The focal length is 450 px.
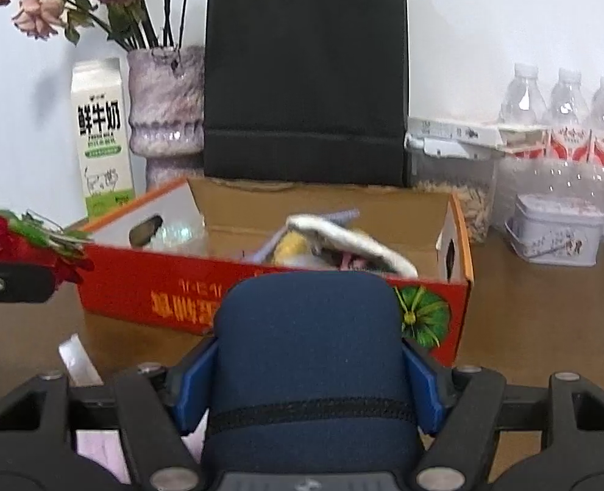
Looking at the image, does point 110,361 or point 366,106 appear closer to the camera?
point 110,361

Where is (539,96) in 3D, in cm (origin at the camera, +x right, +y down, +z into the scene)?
(30.5, -19.1, 50.3)

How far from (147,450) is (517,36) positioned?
0.619 m

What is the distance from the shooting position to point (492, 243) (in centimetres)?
52.2

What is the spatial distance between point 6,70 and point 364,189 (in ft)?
2.594

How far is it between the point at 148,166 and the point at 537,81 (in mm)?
543

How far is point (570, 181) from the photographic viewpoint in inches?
19.77

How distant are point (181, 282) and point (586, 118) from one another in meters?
0.524

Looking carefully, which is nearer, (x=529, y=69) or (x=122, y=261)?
(x=122, y=261)

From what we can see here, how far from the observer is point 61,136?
759 mm

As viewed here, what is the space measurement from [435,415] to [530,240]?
434 millimetres

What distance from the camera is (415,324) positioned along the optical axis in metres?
0.293

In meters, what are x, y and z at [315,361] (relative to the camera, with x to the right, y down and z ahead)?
(0.003, 0.030, 0.116)

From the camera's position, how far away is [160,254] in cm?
32.5

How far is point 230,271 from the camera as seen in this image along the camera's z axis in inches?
12.38

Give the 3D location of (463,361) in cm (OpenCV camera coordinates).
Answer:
(11.8, 8.5, 31.1)

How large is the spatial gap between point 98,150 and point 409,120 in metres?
0.404

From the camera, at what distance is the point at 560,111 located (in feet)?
1.641

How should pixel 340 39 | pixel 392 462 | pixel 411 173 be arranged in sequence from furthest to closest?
pixel 411 173 > pixel 340 39 > pixel 392 462

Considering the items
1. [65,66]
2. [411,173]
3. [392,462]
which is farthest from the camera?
[65,66]

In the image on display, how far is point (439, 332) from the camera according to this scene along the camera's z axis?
0.954ft

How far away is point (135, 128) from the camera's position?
567mm

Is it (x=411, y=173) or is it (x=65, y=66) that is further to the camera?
(x=65, y=66)
